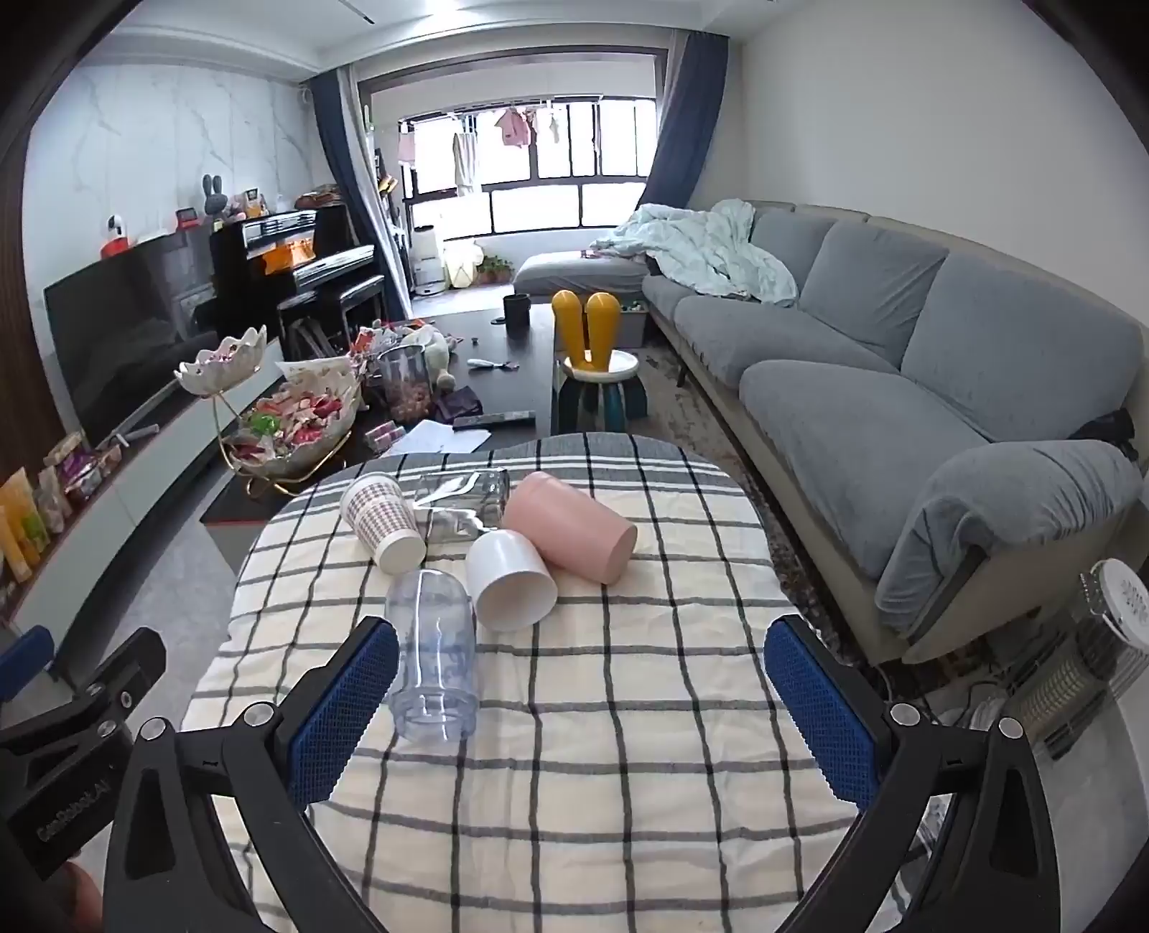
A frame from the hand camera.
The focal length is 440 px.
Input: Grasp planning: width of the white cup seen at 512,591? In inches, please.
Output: 2.5 inches
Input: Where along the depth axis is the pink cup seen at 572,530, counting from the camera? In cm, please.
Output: 37.3 centimetres
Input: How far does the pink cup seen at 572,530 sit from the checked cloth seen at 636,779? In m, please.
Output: 0.207 metres
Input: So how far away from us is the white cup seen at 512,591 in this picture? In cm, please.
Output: 33.5 centimetres
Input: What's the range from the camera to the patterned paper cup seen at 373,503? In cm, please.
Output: 40.2 centimetres
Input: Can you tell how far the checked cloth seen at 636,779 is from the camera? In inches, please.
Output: 10.0 inches
